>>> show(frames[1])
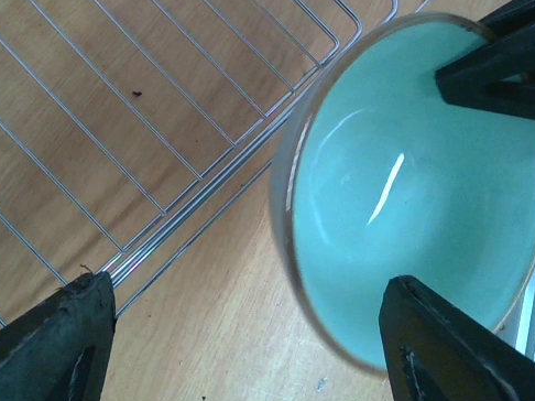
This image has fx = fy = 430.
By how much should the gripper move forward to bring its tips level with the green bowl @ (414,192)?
91 mm
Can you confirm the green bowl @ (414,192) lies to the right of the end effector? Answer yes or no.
Yes
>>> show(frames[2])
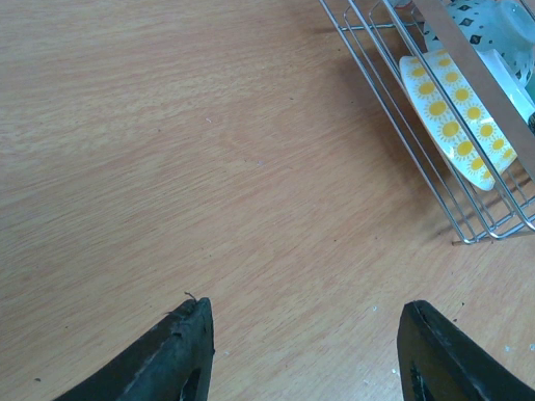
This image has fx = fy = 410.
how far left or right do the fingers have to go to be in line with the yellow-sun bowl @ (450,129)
94 mm to the right
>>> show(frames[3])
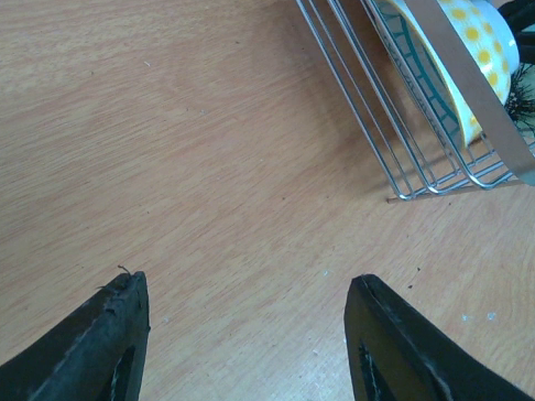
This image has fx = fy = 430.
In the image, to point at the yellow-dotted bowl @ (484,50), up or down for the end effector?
Up
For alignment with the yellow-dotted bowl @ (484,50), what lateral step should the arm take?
142 mm to the right
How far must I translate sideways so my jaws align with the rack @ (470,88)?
109 mm to the right
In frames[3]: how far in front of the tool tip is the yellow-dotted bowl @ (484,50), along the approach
189 mm
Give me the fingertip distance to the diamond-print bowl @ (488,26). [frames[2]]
333 mm
